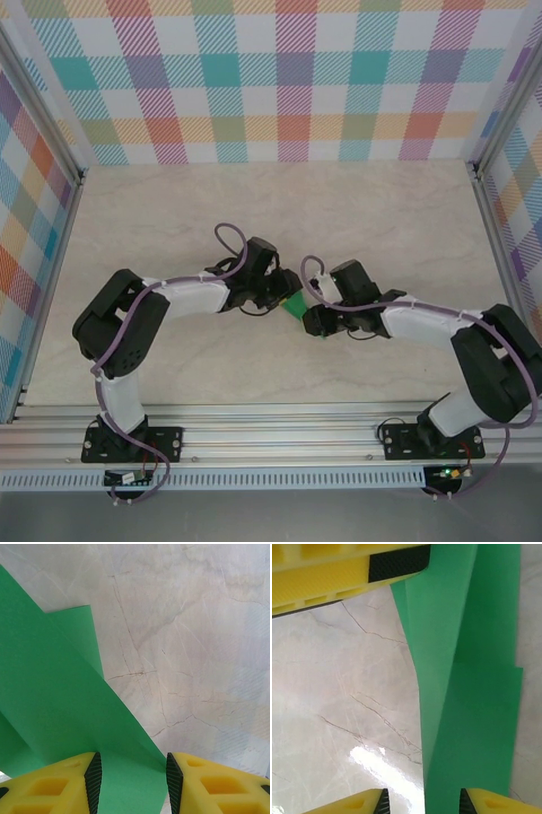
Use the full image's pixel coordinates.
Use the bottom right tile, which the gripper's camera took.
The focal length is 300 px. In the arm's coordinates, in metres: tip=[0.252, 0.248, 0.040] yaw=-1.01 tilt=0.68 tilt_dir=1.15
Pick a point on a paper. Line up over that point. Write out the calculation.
Paper: at (473, 697)
Going straight down, the gripper lands at: (454, 784)
Error right in the image ≈ 0.009 m
Error up in the image ≈ 0.035 m
Image right, in the arm's axes = (cos(yaw), sin(yaw)) = (cos(-1.01), sin(-1.01)) = (0.532, -0.847)
Image up, in the arm's axes = (-sin(yaw), cos(yaw)) = (0.847, 0.532)
Move = error right × image right + error up × image up = 0.009 × (0.532, -0.847) + 0.035 × (0.847, 0.532) = (0.034, 0.011) m
Goal = tip + move = (0.252, 0.248) + (0.034, 0.011) = (0.286, 0.259) m
Length of the move = √(0.034² + 0.011²) = 0.036 m
Lined up already (within 0.02 m)? 0.036 ≥ 0.02, so no
